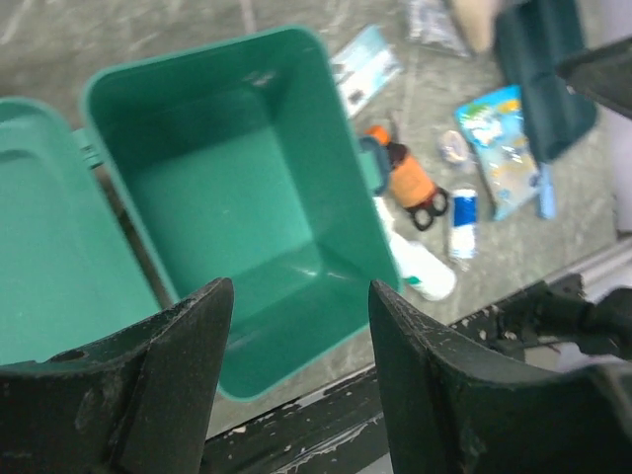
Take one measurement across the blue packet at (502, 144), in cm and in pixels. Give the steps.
True span ≈ 14.5 cm
Edges: (485, 96), (524, 201)
Apparent span = sqrt((524 - 485)^2 + (201 - 96)^2) = 112 px
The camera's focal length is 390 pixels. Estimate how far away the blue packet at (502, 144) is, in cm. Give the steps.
Depth = focal length * true span / apparent span = 390 * 14.5 / 112 = 50.5 cm
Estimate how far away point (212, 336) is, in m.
0.119
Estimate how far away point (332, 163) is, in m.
0.307
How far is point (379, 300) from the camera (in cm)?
12.3
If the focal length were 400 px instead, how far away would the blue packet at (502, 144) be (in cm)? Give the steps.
Depth = focal length * true span / apparent span = 400 * 14.5 / 112 = 51.8 cm
